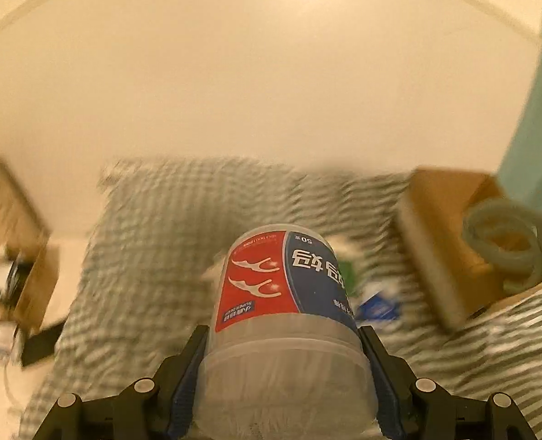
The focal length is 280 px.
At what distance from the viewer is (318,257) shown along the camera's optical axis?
0.111 metres

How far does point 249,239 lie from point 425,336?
0.986ft

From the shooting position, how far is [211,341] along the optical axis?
8.7 centimetres

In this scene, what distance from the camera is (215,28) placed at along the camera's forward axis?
367 millimetres

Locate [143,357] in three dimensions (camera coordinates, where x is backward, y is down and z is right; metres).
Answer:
(-0.256, 0.144, -0.141)

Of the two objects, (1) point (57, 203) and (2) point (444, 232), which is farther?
(1) point (57, 203)

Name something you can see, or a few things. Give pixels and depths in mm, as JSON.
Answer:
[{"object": "striped bedding", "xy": [148, 239], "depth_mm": 381}]

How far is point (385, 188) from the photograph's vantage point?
471 mm

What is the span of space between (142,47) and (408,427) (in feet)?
1.764

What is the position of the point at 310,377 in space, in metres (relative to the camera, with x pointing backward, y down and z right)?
(-0.067, 0.042, 0.010)

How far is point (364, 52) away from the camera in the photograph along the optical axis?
1.290ft

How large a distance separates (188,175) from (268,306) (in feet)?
1.276

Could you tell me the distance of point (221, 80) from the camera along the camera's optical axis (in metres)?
0.429

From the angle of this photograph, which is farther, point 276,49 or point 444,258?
point 276,49

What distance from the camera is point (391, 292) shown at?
0.335 metres

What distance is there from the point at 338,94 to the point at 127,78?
0.370m

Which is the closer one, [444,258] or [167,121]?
[444,258]

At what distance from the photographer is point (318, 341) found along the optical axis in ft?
0.245
